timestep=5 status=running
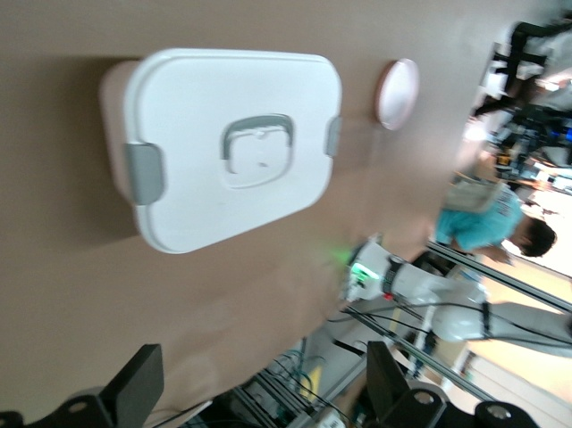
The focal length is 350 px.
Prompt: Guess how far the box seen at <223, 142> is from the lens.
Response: approximately 41.0 cm

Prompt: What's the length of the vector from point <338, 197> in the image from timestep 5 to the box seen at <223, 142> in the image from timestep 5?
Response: approximately 54.8 cm

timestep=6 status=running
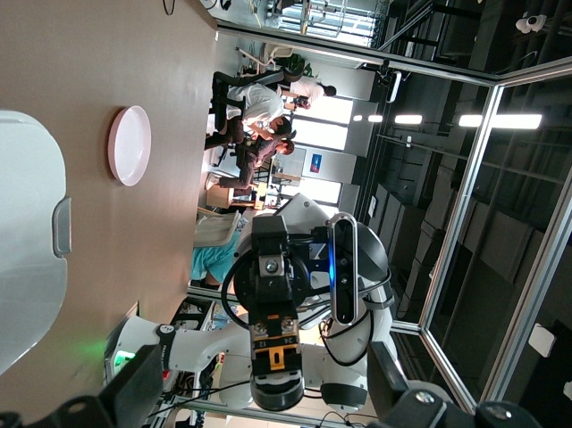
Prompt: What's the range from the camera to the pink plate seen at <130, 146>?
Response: approximately 77.7 cm

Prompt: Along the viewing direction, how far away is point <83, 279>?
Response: approximately 69.2 cm

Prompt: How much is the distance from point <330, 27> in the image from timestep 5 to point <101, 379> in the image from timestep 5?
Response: approximately 77.1 cm

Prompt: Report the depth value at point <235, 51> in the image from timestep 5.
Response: approximately 38.1 cm

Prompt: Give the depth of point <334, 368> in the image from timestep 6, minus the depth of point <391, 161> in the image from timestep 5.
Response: -39.4 cm

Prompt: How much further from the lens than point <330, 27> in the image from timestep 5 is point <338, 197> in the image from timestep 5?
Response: approximately 24.8 cm

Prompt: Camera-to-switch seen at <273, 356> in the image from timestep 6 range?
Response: approximately 21.1 cm

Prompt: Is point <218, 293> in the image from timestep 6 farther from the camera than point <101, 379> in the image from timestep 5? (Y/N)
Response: Y

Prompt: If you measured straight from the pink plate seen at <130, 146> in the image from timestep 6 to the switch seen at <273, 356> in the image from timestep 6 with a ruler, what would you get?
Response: approximately 70.7 cm

